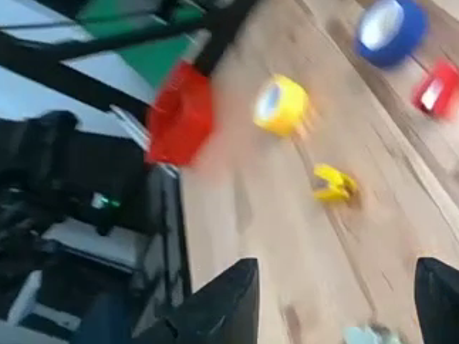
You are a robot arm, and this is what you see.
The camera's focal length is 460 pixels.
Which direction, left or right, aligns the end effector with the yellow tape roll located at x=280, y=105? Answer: Left.
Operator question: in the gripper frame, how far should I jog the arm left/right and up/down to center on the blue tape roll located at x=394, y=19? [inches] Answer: 2.7 inches right and 2.4 inches up.
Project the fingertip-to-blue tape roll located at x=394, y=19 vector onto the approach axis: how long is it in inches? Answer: 12.3 inches.
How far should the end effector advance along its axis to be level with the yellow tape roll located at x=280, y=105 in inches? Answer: 15.2 inches.
